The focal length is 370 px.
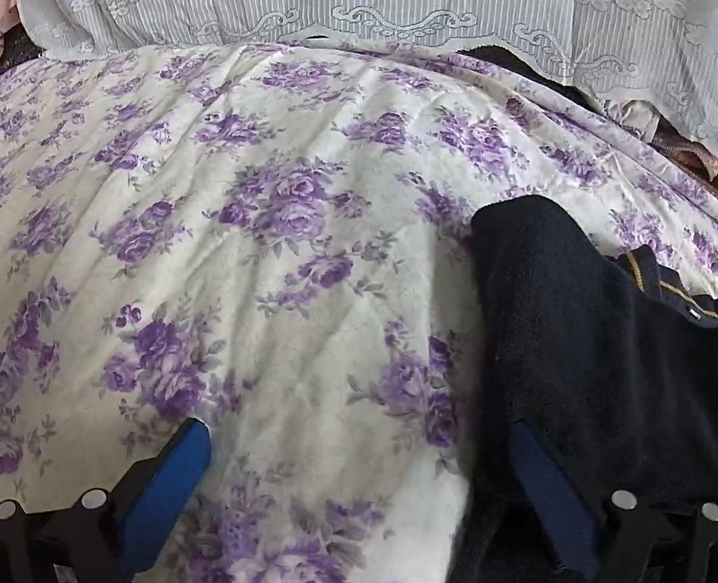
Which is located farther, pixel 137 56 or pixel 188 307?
pixel 137 56

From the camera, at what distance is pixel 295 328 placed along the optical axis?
126 millimetres

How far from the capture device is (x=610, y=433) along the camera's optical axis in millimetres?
109

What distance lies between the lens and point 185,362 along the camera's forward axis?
11.5cm

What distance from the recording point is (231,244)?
0.495 ft

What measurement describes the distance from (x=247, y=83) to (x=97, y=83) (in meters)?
0.246

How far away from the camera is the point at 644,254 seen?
189 millimetres

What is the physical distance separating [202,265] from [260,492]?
0.094m

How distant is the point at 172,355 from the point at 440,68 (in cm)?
36.8

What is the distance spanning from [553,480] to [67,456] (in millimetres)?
153

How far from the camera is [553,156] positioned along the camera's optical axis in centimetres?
25.7

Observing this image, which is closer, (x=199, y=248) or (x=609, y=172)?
(x=199, y=248)

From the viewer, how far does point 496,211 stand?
0.166m

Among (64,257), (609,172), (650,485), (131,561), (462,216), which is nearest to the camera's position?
(131,561)

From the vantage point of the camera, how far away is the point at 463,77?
32.0cm

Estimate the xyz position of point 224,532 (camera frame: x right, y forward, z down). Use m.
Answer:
(-0.038, 0.080, 0.066)

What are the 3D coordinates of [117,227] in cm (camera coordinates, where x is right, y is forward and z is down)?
(-12.2, 15.4, -3.5)

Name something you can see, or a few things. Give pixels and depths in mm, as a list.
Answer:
- navy cardigan (600, 360): 129 mm
- floral bedspread (245, 229): 157 mm
